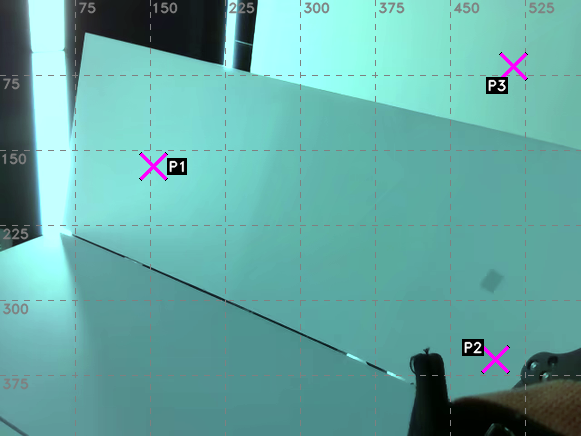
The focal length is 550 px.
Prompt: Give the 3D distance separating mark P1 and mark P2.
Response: ~2.0 ft

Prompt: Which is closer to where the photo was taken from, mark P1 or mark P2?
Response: Mark P2 is closer.

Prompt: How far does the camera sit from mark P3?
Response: 5.0 ft.

